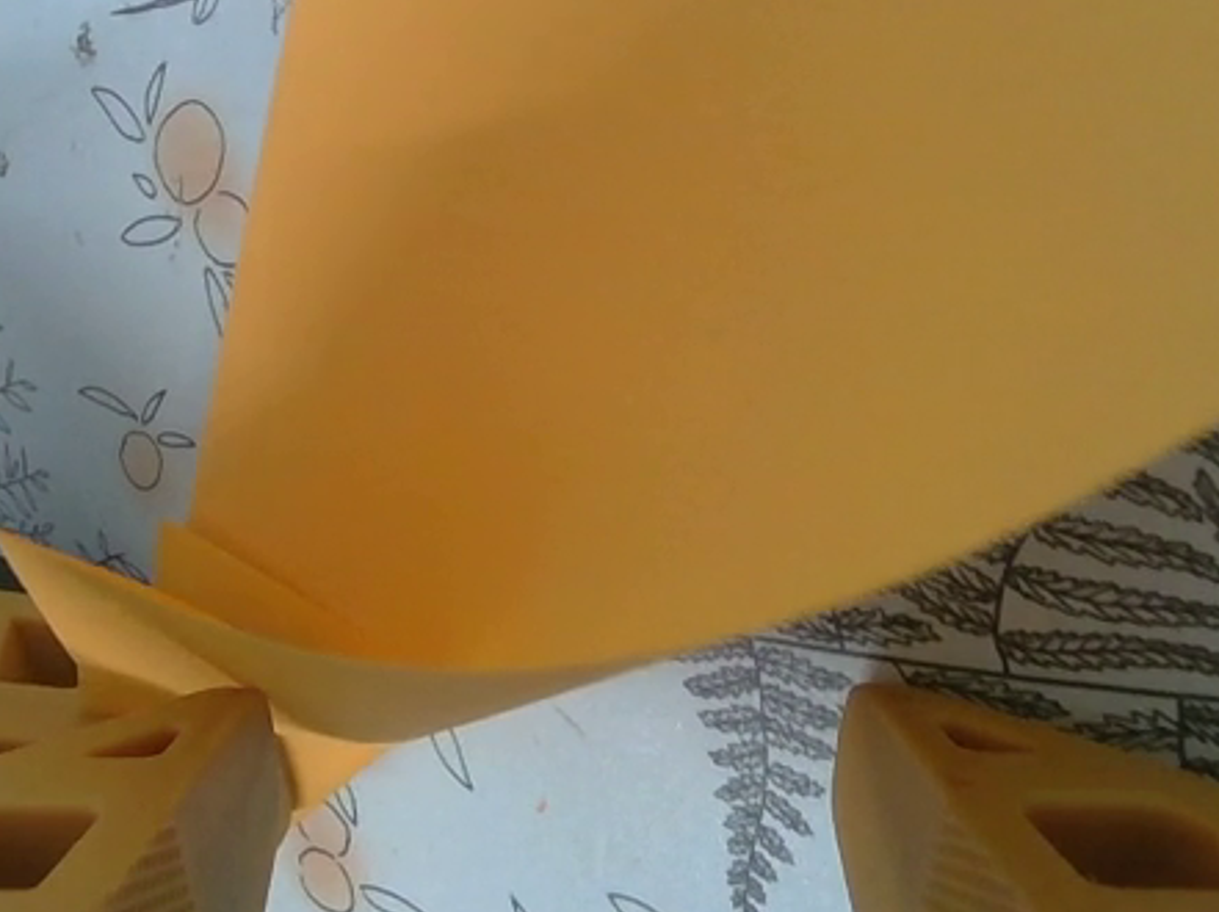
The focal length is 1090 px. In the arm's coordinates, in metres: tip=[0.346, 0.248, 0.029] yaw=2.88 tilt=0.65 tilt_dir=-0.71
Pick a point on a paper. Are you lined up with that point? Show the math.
Paper: pixel (827, 181)
Where the gripper would land if lowered vertically: (629, 683)
Gap right in the picture ≈ 0.017 m
Gap up in the picture ≈ 0.047 m
Picture right, in the arm's axes = (cos(yaw), sin(yaw)) = (cos(2.88), sin(2.88)) = (-0.966, 0.259)
Picture up, in the arm's axes = (-sin(yaw), cos(yaw)) = (-0.259, -0.966)
Move = gap right × picture right + gap up × picture up = 0.017 × (-0.966, 0.259) + 0.047 × (-0.259, -0.966) = (-0.029, -0.041) m
New position = tip + move = (0.346, 0.248) + (-0.029, -0.041) = (0.317, 0.207) m
Length of the move = √((-0.029)² + (-0.041)²) = 0.050 m
Lined up (within 0.02 m)? 0.050 ≥ 0.02, so no
